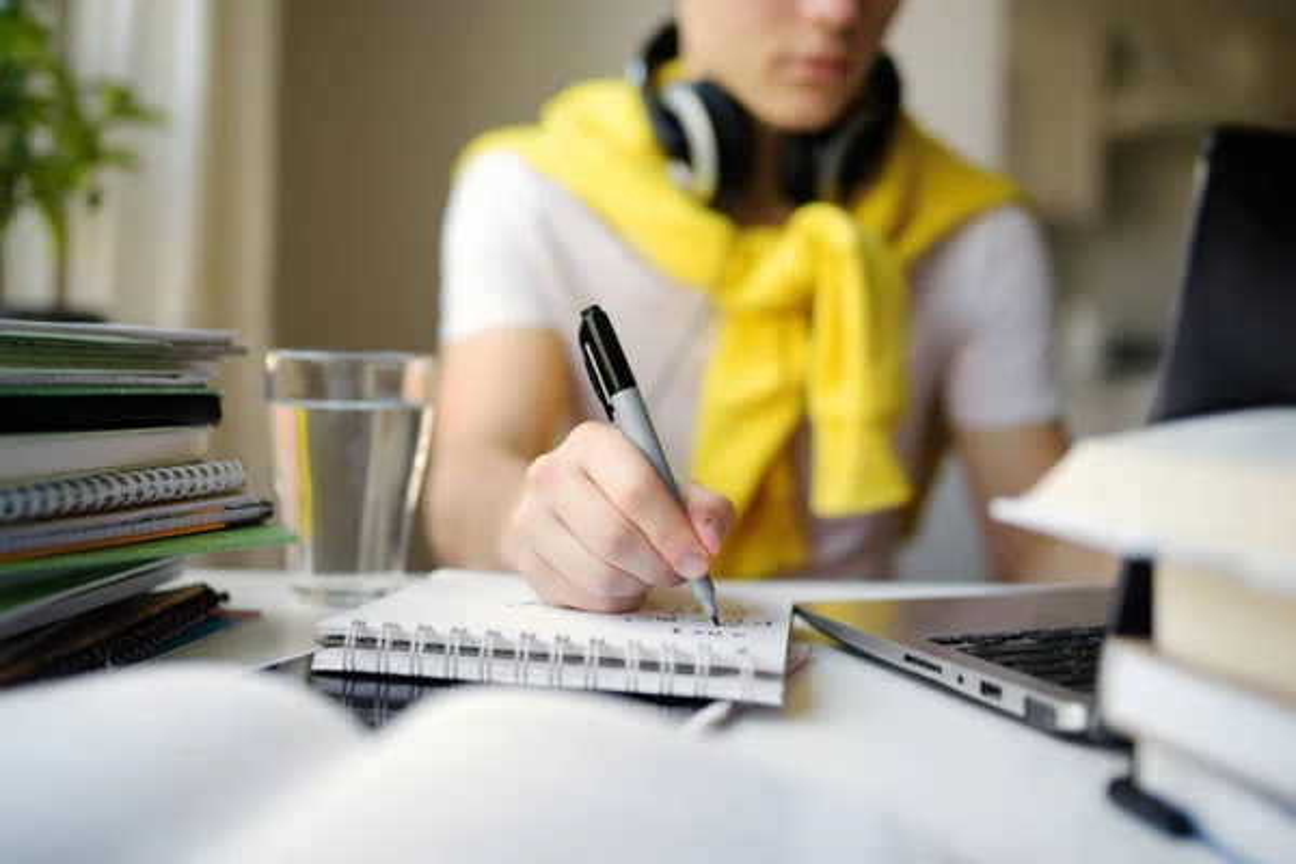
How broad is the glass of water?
6.8 cm
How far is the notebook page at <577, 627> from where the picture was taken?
57.9 cm
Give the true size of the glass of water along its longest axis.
11.3 cm
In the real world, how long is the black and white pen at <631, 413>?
13.5 cm
